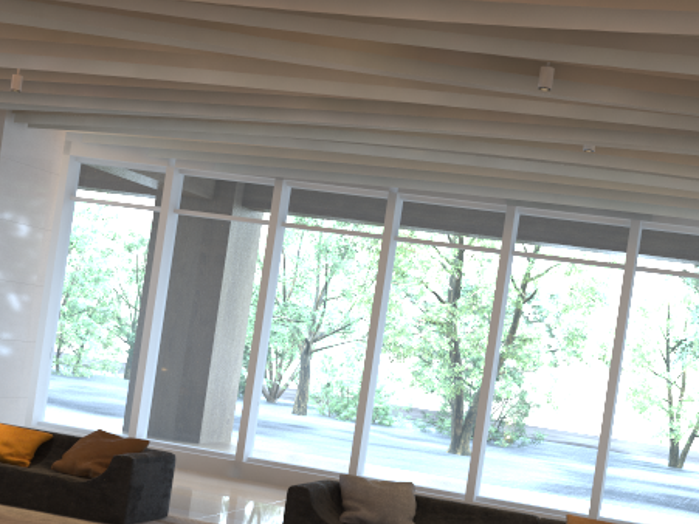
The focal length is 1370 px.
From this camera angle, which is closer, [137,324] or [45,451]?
[45,451]

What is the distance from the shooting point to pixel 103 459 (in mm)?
11642

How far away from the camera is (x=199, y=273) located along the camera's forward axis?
16.5m

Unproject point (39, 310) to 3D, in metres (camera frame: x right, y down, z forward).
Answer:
(-3.44, 0.55, 15.44)

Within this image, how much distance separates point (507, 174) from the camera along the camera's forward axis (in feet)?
46.8

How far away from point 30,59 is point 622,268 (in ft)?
23.0

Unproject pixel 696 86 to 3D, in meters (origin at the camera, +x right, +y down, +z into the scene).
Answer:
(2.17, -1.09, 8.58)

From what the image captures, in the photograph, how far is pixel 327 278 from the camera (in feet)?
52.5

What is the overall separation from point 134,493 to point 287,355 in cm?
509

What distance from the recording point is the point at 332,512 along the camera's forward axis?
10911 mm

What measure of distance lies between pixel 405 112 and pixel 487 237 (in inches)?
191

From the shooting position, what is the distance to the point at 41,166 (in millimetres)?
15144

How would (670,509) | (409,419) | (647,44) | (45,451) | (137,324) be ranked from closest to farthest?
(647,44) → (45,451) → (670,509) → (409,419) → (137,324)

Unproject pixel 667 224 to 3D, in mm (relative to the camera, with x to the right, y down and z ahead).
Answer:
(3423, -408, 14735)

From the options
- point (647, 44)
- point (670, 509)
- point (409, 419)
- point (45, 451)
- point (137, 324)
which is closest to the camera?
point (647, 44)

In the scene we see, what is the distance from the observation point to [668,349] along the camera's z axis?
14.8 meters

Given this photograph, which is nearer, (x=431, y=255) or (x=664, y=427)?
(x=664, y=427)

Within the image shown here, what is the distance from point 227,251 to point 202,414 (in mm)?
1951

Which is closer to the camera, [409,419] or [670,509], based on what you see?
[670,509]

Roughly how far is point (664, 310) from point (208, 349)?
534cm

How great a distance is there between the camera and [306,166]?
15465 mm

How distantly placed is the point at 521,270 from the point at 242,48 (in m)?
7.15

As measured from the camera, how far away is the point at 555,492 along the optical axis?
49.2 feet
